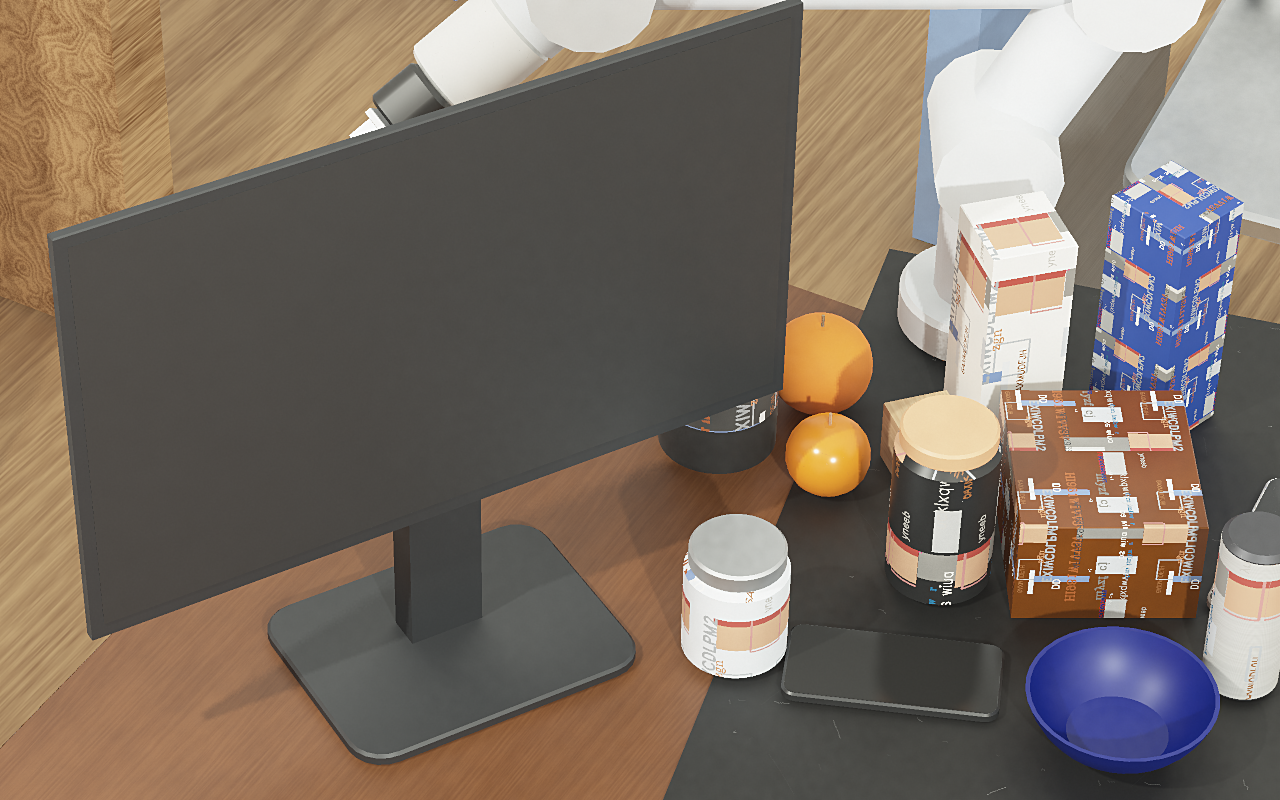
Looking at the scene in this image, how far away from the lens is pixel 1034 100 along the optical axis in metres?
2.787

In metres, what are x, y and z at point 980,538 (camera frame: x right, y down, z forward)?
(0.237, 0.097, 2.674)

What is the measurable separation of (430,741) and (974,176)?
596mm

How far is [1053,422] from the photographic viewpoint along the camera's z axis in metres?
2.734

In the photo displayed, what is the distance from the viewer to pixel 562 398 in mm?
2580

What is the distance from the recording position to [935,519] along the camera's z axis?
8.700 ft

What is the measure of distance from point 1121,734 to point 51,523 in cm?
183.7

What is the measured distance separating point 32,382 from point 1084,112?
1.230 metres

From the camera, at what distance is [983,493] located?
2.646 meters

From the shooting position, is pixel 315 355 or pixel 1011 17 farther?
pixel 1011 17

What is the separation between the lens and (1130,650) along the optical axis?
8.648 ft

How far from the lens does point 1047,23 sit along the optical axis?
2763 millimetres

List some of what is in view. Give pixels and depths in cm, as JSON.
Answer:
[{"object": "box", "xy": [1167, 288], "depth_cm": 275.3}, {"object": "bowl", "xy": [1122, 698], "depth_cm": 263.4}]

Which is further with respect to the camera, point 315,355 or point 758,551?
point 758,551

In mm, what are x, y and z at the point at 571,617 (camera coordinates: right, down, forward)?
(-48, 152, 2681)

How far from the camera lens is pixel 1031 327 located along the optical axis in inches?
108.48

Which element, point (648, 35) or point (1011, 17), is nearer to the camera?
point (1011, 17)

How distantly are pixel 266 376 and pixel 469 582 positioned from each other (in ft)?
0.954
